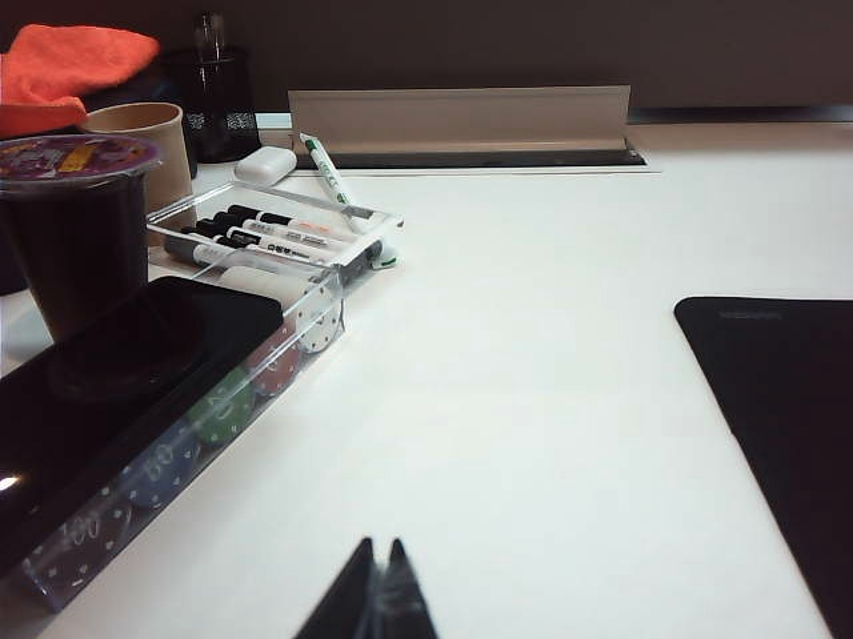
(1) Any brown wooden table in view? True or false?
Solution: False
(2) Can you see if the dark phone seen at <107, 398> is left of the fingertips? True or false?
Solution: True
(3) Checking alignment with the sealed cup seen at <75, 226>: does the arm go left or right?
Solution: Left
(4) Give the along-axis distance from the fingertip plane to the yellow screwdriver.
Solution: No yellow screwdriver in this image
